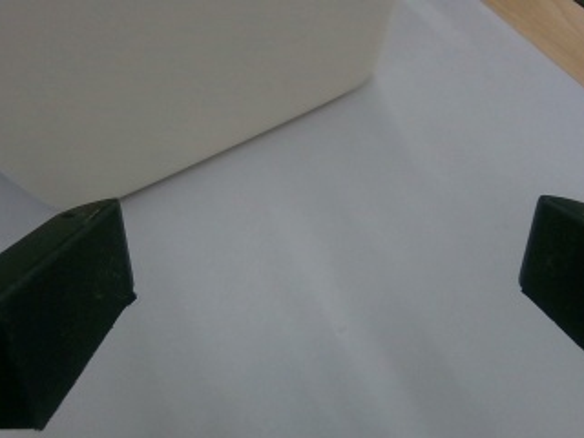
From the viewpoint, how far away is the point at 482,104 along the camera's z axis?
284mm

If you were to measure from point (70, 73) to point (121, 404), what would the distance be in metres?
0.156

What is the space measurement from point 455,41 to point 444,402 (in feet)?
0.879

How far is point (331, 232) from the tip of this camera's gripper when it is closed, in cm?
12.8

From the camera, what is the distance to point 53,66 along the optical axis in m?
0.151

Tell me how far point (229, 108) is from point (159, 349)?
13.7 cm

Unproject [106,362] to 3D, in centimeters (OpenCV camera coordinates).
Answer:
(-9.7, 7.5, 20.7)

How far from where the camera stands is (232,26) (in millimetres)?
179

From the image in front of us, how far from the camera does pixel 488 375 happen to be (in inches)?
7.96

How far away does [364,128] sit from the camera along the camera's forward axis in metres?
0.275

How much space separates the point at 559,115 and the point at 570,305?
0.852ft

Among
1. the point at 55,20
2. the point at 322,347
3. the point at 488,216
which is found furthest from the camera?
the point at 488,216

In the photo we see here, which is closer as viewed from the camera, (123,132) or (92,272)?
(92,272)

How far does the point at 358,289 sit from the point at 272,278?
0.049 metres

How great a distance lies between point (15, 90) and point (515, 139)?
285mm

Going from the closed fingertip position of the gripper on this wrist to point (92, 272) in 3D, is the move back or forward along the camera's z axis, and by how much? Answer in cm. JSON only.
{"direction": "back", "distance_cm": 3.7}

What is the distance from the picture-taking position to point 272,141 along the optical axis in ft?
0.887

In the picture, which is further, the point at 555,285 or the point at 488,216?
the point at 488,216

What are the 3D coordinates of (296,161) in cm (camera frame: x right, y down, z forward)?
(0.3, -3.8, 26.3)

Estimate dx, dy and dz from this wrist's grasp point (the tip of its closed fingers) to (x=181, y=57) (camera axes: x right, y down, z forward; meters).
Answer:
(-0.060, -0.079, 0.066)

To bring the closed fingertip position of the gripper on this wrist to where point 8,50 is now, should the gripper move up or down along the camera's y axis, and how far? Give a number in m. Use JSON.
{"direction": "up", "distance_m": 0.065}

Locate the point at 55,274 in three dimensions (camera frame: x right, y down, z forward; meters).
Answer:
(-0.039, 0.009, 0.065)

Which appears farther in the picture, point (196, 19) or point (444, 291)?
point (444, 291)

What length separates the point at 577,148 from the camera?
0.265 m

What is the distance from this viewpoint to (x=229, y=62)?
196 mm

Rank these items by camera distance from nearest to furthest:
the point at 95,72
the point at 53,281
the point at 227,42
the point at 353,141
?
the point at 53,281, the point at 95,72, the point at 227,42, the point at 353,141

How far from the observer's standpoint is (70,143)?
0.614 feet
